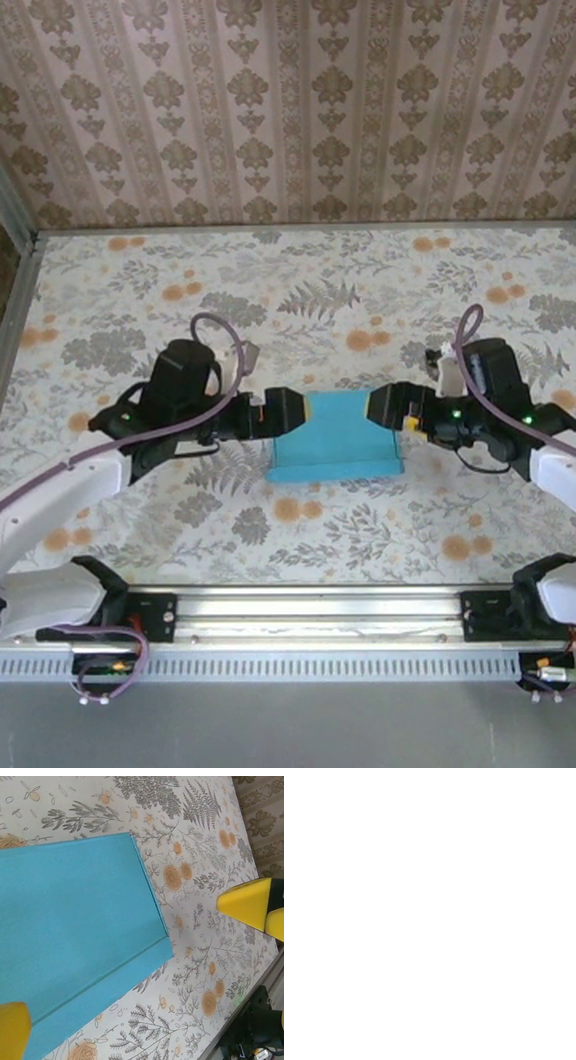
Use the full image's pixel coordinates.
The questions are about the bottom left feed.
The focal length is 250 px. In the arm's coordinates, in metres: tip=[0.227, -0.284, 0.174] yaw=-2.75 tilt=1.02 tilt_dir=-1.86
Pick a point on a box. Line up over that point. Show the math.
Box: pixel (50, 925)
Spot straight below the gripper: (12, 1000)
Offset right in the picture ≈ 0.014 m
Offset up in the picture ≈ 0.059 m
Picture right, in the arm's axes = (cos(yaw), sin(yaw)) = (cos(-2.75), sin(-2.75)) = (-0.924, -0.382)
Picture up, in the arm's axes = (-sin(yaw), cos(yaw)) = (0.382, -0.924)
Move = offset right · picture right + offset up · picture up = 0.014 · (-0.924, -0.382) + 0.059 · (0.382, -0.924) = (0.010, -0.060) m
Target = tip + move = (0.227, -0.284) + (0.010, -0.060) = (0.237, -0.344) m
Distance to move = √(0.010² + (-0.060)²) = 0.061 m
Lined up to begin with (within 0.02 m)? 0.061 ≥ 0.02, so no
